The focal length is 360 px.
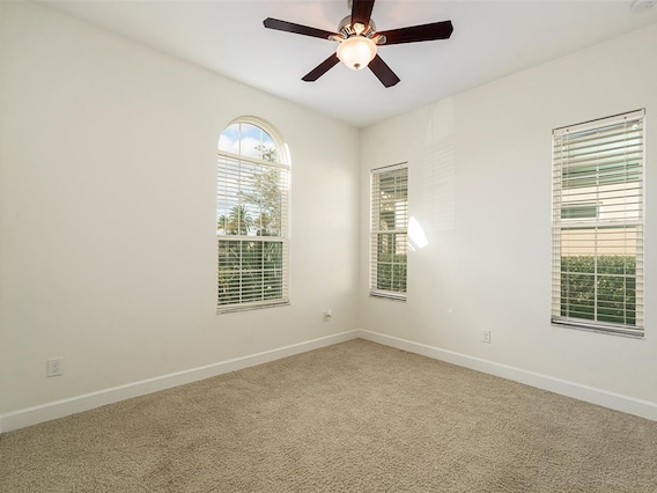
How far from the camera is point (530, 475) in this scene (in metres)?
1.83

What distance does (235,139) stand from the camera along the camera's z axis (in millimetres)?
3545

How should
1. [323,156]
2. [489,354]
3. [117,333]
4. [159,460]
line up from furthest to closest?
1. [323,156]
2. [489,354]
3. [117,333]
4. [159,460]

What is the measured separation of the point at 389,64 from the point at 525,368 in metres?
2.90

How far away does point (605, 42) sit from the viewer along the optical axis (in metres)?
2.60

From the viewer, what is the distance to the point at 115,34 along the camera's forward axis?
2.75m

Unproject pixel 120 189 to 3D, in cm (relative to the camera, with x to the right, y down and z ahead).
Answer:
(-157, -44, 278)

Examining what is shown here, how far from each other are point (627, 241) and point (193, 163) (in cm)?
353

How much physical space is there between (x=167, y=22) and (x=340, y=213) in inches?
101

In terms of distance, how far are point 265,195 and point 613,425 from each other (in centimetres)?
344

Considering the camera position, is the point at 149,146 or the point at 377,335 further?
the point at 377,335

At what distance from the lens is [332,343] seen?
4.32 metres

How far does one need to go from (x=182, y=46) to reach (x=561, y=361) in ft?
13.1

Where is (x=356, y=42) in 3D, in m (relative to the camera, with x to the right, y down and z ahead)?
(0.18, -1.24, 2.15)

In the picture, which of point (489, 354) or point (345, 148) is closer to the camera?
point (489, 354)

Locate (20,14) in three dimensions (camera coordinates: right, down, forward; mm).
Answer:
(-1984, -1497, 2388)

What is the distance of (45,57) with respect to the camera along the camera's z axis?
2.48 metres

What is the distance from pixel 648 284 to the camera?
2415mm

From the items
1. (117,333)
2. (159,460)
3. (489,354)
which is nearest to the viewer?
(159,460)

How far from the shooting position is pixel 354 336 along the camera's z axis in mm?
4595

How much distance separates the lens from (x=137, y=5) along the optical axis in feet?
7.99

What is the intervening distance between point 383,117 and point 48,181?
3.30 metres

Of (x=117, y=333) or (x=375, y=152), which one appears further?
(x=375, y=152)
